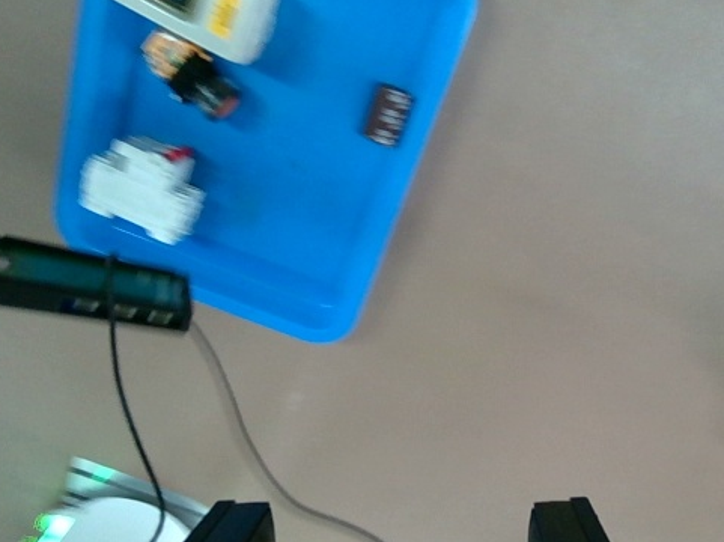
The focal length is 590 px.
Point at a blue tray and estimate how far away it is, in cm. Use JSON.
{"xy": [282, 252], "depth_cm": 52.4}
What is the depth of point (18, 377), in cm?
59.2
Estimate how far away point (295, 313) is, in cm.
52.7
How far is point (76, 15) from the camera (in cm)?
44.6
